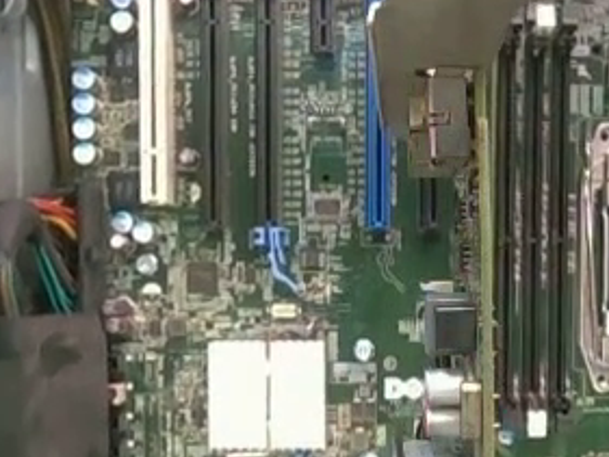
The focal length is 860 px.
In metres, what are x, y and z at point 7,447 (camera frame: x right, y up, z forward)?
(-0.079, -0.059, 0.232)

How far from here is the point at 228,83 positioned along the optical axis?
33.6 cm

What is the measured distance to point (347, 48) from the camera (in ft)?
1.092

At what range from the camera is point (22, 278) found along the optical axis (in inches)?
10.88

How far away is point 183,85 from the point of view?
1.108 feet

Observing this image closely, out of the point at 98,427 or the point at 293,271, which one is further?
the point at 293,271

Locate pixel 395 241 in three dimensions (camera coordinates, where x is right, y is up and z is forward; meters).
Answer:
(0.035, -0.005, 0.327)

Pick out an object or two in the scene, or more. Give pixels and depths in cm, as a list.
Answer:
- motherboard (276, 241): 31.7 cm

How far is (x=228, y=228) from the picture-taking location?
13.08 inches

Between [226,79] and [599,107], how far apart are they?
14.2 cm

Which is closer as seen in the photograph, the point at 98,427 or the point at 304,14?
the point at 98,427

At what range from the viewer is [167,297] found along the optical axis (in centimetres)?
33.3

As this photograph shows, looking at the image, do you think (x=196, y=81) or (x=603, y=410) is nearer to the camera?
(x=603, y=410)

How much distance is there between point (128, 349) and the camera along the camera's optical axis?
0.333 meters

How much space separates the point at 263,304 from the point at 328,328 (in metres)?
0.026

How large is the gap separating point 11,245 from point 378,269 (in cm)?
13.0

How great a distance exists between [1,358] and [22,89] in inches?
4.75

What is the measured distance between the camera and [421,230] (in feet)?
1.064
